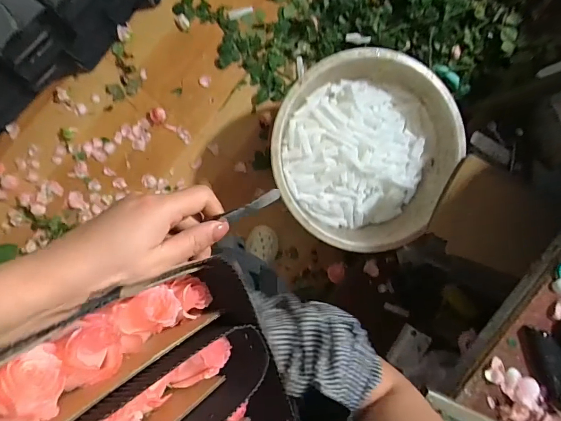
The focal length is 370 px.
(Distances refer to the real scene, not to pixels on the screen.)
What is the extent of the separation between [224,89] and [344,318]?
1.141 m

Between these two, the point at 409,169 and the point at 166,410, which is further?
the point at 409,169

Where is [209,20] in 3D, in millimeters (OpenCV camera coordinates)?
(-254, -682, 1320)

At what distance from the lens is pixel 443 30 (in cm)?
128.0

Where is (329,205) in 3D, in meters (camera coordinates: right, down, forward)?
(0.155, -0.017, 1.170)

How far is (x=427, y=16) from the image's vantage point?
4.150 feet

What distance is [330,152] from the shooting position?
3.636 ft

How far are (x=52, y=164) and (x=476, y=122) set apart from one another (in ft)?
4.712

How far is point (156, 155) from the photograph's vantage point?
1341 millimetres

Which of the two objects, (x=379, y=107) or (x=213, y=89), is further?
(x=213, y=89)

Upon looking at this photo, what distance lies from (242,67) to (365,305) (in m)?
0.984

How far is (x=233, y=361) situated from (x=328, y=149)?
3.078ft

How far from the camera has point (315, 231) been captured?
1.021m

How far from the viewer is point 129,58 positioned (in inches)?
50.82

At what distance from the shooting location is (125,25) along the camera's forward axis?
1.264 m

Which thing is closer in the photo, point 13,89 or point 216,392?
point 216,392

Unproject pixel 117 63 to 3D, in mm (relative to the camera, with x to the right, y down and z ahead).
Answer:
(-568, -511, 1286)

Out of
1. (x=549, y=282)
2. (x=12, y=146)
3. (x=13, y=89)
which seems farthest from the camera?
(x=12, y=146)

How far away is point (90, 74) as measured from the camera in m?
1.275

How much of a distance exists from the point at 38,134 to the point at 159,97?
429 mm

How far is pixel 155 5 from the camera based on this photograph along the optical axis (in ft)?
4.235

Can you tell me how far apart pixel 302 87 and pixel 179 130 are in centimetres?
54.1

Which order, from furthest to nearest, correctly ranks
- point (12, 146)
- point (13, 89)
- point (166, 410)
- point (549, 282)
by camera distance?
point (12, 146)
point (13, 89)
point (549, 282)
point (166, 410)
